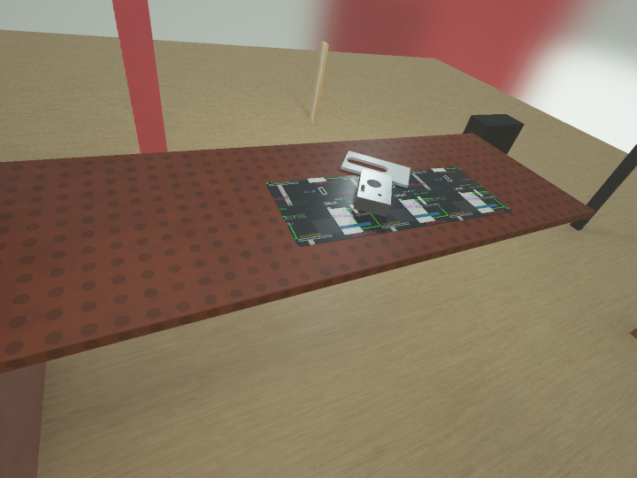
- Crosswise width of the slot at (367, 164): 0.044 meters
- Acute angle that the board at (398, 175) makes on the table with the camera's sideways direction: 15°
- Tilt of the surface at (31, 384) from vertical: 0°
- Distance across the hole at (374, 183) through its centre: 0.041 meters
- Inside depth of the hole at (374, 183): 0.020 meters
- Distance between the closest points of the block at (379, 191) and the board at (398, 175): 0.028 meters
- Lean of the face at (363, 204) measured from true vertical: 0°
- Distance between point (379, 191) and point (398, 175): 0.183 meters
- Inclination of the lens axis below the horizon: 40°
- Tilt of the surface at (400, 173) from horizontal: 0°
